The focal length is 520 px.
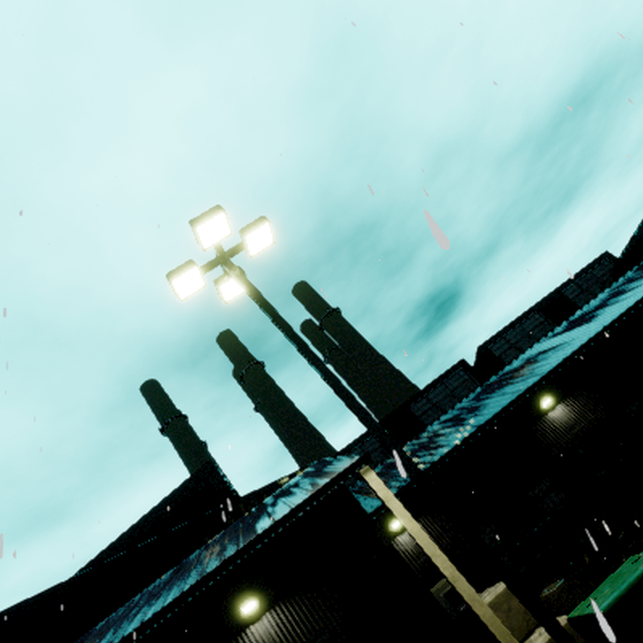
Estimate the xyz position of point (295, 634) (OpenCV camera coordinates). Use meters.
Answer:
(-0.78, 9.41, 14.70)

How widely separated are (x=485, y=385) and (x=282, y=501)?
14.6 m

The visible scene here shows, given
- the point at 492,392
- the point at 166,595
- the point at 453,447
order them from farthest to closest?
the point at 492,392 > the point at 453,447 > the point at 166,595

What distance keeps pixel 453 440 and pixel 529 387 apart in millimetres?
3253

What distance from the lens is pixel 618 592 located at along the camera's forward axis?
6301mm

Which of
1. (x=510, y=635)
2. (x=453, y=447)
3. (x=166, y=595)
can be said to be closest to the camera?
(x=510, y=635)

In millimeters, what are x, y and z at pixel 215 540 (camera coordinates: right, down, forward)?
(-3320, 6863, 15379)

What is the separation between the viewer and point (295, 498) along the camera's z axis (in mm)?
12147

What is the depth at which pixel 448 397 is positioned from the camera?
28624 millimetres

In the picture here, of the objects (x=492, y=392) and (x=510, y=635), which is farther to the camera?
(x=492, y=392)

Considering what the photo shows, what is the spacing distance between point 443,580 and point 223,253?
56.3 feet

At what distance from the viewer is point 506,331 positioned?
30558mm

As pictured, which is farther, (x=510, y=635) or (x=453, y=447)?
(x=453, y=447)

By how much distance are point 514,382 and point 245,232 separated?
570 inches

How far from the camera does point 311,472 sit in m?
15.1

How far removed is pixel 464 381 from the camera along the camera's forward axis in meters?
29.1

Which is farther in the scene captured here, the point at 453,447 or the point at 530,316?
the point at 530,316

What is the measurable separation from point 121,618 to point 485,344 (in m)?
23.6

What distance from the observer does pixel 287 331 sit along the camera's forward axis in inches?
380

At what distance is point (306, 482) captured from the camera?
539 inches

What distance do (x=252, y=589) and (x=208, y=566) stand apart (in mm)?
5210

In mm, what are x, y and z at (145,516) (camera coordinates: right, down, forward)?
(-6232, 6954, 17454)

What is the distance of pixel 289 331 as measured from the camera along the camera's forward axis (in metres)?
9.64
